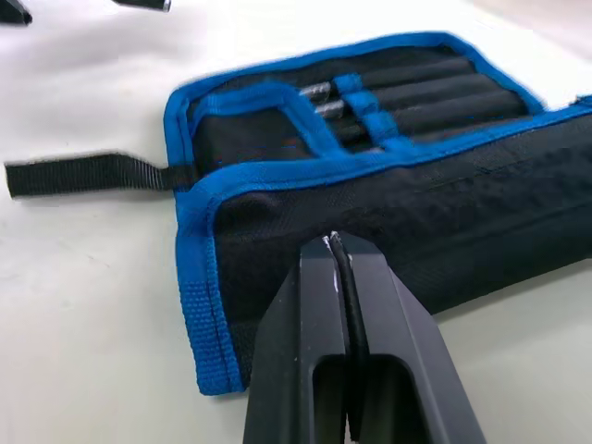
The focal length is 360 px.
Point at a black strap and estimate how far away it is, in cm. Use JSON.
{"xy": [102, 171], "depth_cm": 14.0}
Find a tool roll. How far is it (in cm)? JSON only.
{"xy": [393, 141], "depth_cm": 14.3}
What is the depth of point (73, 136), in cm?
15.9
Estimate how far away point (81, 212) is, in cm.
13.2
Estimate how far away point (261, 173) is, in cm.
11.8
